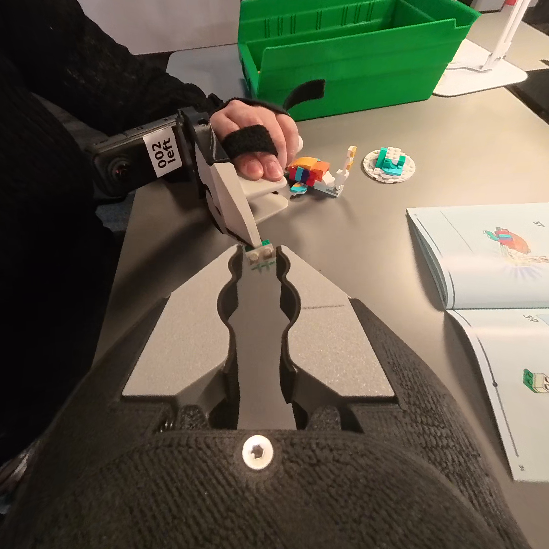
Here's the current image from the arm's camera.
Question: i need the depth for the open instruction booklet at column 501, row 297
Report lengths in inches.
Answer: About 9.5 inches.

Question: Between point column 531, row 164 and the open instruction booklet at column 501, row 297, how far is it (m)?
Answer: About 0.228 meters.

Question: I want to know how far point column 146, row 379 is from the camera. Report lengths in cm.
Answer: About 6.6 centimeters.

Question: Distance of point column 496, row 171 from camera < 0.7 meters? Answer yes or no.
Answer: Yes.

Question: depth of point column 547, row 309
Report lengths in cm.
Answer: About 24.3 centimeters.

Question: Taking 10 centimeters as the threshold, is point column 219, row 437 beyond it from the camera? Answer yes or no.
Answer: No.

